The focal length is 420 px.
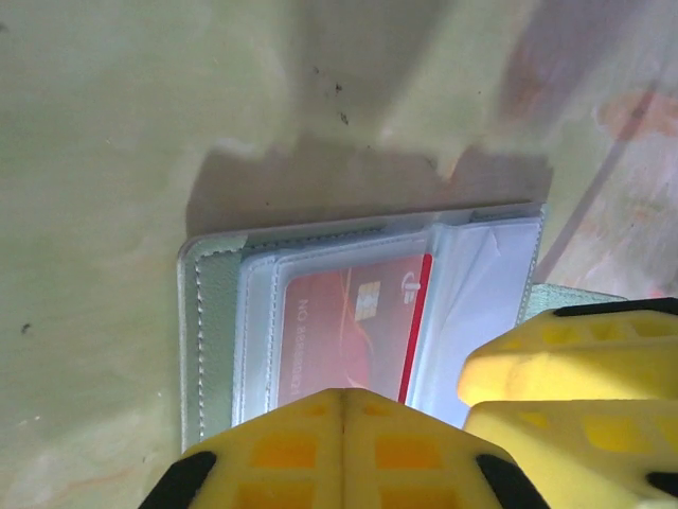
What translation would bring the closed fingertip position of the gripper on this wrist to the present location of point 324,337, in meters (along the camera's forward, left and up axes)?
(0.021, 0.005, 0.007)

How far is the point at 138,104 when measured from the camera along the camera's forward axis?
0.073 m

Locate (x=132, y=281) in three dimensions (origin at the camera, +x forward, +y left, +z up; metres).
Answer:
(0.082, 0.041, -0.005)

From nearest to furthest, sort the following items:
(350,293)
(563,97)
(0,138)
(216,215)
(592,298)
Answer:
(0,138) < (216,215) < (350,293) < (563,97) < (592,298)

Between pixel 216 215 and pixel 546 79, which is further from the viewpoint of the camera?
pixel 546 79

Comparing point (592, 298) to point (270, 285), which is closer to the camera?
point (270, 285)

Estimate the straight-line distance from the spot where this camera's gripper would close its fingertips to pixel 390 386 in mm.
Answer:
53

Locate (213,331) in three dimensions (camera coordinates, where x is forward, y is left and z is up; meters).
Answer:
(0.097, 0.029, -0.018)

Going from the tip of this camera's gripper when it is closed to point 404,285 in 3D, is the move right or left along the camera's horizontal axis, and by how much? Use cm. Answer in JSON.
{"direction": "right", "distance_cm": 1.9}

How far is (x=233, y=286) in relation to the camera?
0.315ft

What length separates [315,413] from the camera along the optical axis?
0.256ft

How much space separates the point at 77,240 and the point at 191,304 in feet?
0.087

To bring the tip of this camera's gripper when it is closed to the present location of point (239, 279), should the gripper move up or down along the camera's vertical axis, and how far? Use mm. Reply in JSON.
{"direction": "up", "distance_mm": 24}

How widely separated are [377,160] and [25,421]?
97mm

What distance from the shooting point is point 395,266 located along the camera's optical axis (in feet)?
0.413

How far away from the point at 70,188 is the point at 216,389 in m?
0.057

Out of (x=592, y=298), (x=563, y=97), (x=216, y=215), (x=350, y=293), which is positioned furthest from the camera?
(x=592, y=298)

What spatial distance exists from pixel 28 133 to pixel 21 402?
4.9 centimetres

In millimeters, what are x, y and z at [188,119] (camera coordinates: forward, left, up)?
(79, 29, 26)

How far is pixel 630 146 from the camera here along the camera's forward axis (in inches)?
9.42

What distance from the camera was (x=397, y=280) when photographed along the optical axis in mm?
128

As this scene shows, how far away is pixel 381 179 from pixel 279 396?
0.217 feet

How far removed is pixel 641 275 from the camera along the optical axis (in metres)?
0.352

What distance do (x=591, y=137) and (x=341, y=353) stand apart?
168mm

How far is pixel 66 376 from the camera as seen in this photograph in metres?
0.080

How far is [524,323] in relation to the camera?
12.8cm

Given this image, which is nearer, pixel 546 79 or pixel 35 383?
pixel 35 383
